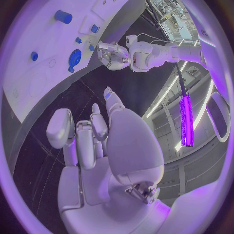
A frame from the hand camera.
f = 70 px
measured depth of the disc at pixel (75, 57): 178mm.
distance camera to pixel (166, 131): 2153mm.
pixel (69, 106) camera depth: 710mm.
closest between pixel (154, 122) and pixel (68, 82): Pixel (68, 82).
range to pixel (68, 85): 296mm.
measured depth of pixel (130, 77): 993mm.
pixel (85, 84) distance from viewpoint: 929mm.
